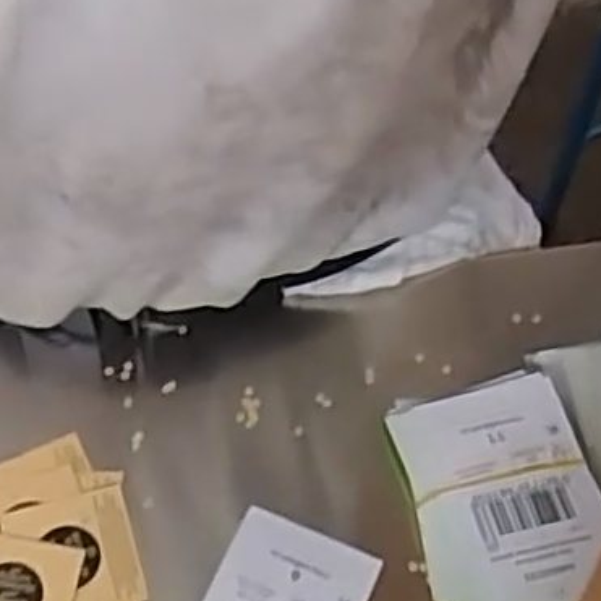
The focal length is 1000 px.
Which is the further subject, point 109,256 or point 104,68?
point 109,256

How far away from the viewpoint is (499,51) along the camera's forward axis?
0.21m

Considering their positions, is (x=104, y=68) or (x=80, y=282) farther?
(x=80, y=282)

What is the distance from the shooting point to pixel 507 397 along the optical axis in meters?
0.35

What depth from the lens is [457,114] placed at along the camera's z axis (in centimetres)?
24.7

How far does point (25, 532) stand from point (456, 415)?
154 mm

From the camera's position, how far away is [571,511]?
12.90 inches

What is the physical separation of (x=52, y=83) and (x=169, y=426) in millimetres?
239

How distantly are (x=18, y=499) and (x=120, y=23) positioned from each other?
0.715 ft

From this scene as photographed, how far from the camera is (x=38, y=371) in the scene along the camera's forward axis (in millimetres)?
406

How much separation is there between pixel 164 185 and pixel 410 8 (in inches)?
2.69

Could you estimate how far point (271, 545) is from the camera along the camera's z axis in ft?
1.12

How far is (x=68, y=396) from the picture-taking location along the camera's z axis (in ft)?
1.35

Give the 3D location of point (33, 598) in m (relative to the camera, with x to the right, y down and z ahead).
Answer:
(-0.089, 0.099, 0.324)

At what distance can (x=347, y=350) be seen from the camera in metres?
0.45

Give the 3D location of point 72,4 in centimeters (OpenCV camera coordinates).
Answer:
(-4.0, -5.2, 17.6)

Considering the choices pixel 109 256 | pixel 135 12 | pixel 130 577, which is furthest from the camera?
pixel 130 577

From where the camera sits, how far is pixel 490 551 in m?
0.32

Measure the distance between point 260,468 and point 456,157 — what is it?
0.22m

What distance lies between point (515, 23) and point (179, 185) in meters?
0.07

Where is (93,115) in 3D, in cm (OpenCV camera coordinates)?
(-4.1, -3.6, 19.7)

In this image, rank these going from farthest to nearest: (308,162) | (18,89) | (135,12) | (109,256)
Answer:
(109,256), (308,162), (18,89), (135,12)

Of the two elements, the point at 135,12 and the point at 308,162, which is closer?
the point at 135,12
